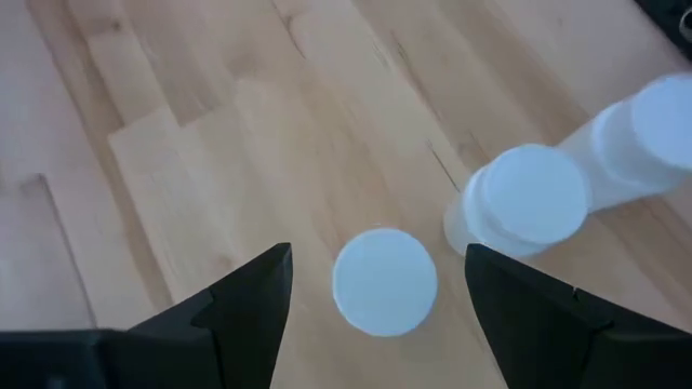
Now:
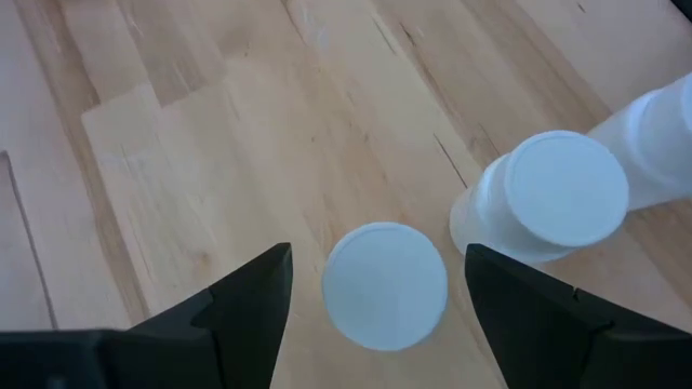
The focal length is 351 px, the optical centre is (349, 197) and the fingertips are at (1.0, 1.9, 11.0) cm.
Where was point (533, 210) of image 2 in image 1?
[509, 214]
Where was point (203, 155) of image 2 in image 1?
[219, 169]
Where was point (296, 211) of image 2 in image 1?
[304, 217]
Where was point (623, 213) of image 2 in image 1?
[584, 215]
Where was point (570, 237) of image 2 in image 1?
[542, 236]
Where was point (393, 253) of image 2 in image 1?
[390, 255]
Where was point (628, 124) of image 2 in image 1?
[593, 134]
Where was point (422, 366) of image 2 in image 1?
[421, 351]
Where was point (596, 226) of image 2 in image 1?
[561, 226]
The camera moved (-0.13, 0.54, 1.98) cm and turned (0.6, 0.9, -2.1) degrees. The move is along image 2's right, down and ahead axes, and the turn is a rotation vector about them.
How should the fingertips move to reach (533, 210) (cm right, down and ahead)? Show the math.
Same point in image 1: (509, 214)
Lens distortion: small
Without the rotation = (509, 214) rotated by (-0.6, -0.9, 2.1) degrees = (502, 223)
Shift in x = 502 - 533 = -31 px
Pixels from centre = 502 - 349 = 153 px
Depth = (focal length · move right - pixels from centre · move ahead) / shift = (351 · (-0.13) - 153 · 1.98) / (-31) = (-45.63 - 302.94) / (-31) = -348.57 / (-31) = 11.2 cm
Right of the camera = (x - centre x) · depth / focal length = (533 - 349) · 11.2 / 351 = 5.9 cm
Down from the camera = (y - centre y) · depth / focal length = (210 - 197) · 11.2 / 351 = 0.4 cm
Offset = (right, down, depth) - fingertips = (5.9, 0.4, 11.2) - (1.0, 1.9, 11.0) = (4.9, -1.5, 0.2) cm
Between the fingers? maybe
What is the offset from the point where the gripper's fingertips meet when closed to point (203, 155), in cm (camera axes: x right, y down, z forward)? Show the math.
Same point in image 1: (219, 169)
Lens distortion: small
Without the rotation = (219, 169) rotated by (-0.6, -0.9, 2.1) degrees = (214, 168)
Shift in y = 168 - 155 = 13 px
Pixels from centre = 168 - 197 = -29 px
Depth = (focal length · move down - pixels from centre · move ahead) / shift = (351 · 0.54 - (-29) · 1.98) / 13 = (189.54 - (-57.42)) / 13 = 246.96 / 13 = 19.0 cm
Right of the camera = (x - centre x) · depth / focal length = (203 - 349) · 19.0 / 351 = -7.9 cm
Down from the camera = (y - centre y) · depth / focal length = (155 - 197) · 19.0 / 351 = -2.3 cm
Offset = (right, down, depth) - fingertips = (-7.9, -2.3, 19.0) - (1.0, 1.9, 11.0) = (-8.9, -4.2, 8.0) cm
Between the fingers? no
